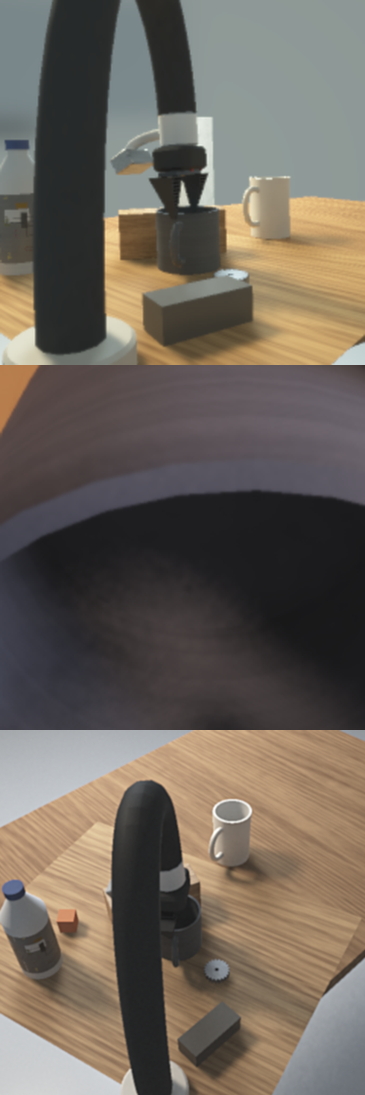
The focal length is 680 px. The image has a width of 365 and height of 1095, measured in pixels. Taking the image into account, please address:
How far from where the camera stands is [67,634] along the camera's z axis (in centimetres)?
13.9

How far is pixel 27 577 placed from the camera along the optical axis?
134mm

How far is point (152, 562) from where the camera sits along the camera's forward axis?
0.150 metres

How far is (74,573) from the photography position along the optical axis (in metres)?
0.152

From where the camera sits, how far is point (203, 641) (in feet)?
0.514

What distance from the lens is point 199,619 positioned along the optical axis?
159mm

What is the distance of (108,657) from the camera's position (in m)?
0.143

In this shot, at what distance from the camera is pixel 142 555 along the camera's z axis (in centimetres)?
14.9

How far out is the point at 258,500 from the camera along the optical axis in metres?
0.141
